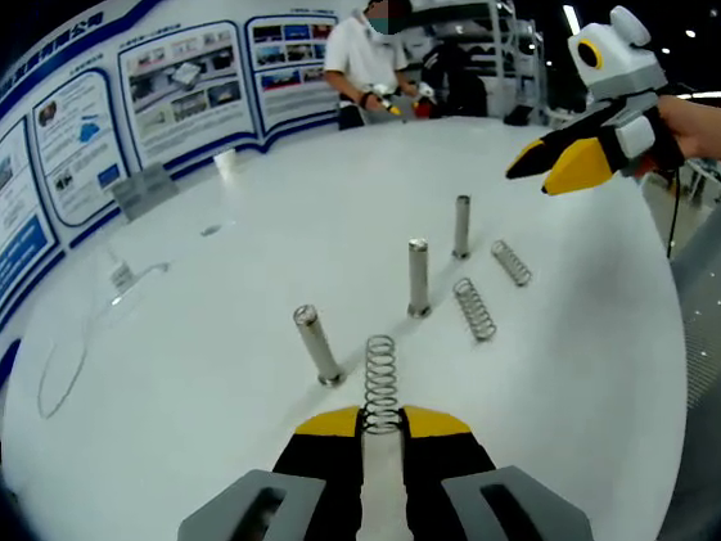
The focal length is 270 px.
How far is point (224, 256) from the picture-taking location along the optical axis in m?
0.32

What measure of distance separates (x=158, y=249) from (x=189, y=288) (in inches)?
8.39

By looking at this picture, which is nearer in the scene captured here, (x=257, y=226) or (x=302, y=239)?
(x=302, y=239)

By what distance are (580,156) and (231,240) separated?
0.39 meters

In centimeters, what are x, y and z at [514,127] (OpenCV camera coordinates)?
(71.2, -68.2, 100.5)

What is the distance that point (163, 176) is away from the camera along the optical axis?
1.39 meters

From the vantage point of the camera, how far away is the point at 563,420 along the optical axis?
104 mm

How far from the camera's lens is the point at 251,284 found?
257 mm

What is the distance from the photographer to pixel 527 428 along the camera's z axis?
0.11 metres

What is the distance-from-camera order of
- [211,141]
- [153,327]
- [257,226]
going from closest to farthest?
[153,327]
[257,226]
[211,141]

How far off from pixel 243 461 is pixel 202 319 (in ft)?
0.49

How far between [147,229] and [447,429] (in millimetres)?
748

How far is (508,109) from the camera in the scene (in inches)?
69.62

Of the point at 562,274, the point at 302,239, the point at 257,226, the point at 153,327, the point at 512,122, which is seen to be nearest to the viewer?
the point at 562,274

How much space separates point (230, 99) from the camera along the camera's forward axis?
1.64 m

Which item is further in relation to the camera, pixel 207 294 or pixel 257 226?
pixel 257 226

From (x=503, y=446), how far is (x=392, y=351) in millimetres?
92

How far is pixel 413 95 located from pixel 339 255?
1.54m

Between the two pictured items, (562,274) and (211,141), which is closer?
(562,274)

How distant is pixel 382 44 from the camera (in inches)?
43.63

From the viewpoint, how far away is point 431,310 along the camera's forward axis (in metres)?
0.20

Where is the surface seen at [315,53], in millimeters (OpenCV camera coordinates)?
(-443, -1998, 1897)

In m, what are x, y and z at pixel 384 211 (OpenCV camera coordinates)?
(0.031, -0.076, 0.343)
